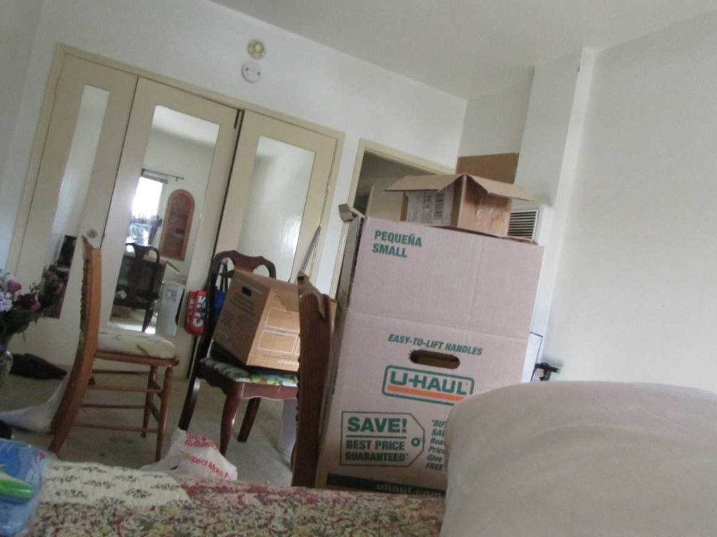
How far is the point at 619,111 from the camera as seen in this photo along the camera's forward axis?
3204mm

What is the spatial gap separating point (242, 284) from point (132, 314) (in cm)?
163

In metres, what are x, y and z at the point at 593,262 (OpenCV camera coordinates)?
(1.36, -0.03, 3.17)

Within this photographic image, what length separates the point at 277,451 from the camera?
2.69 m

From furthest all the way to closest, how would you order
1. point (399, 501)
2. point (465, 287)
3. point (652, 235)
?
point (652, 235), point (465, 287), point (399, 501)

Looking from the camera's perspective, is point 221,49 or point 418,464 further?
point 221,49

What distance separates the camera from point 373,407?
976 mm

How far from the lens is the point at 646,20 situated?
300cm

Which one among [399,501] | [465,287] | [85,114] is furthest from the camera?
[85,114]

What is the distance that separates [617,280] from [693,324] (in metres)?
0.50

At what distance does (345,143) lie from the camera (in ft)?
14.0

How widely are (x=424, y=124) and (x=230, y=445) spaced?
3047 millimetres

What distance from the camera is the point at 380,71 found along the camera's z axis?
4372mm

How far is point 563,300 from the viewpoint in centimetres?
330

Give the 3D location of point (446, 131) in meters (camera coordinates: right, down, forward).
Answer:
(0.75, -1.17, 4.66)

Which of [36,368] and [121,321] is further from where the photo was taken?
[121,321]

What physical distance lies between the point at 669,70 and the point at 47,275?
3841 millimetres

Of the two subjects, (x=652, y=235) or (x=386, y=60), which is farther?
(x=386, y=60)

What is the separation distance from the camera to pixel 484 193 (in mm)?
1322

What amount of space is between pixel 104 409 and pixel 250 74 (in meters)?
2.44

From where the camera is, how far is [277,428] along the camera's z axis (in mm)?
3117

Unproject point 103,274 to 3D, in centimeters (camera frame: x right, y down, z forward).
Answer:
(-168, 4, 361)

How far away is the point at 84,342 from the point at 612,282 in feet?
8.65
